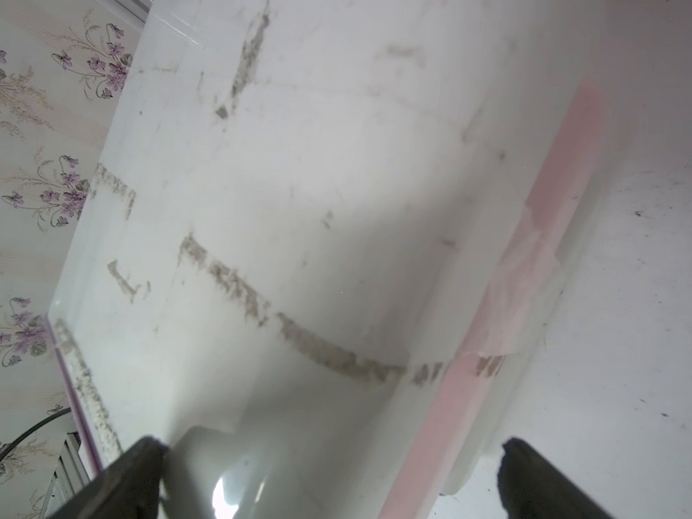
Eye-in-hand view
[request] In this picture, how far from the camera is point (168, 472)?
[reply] About 3.6 inches.
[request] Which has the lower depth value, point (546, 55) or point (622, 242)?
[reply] Closer: point (546, 55)
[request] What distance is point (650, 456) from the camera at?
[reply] Close to 8.2 inches.
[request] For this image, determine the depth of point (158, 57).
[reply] 6.1 inches.
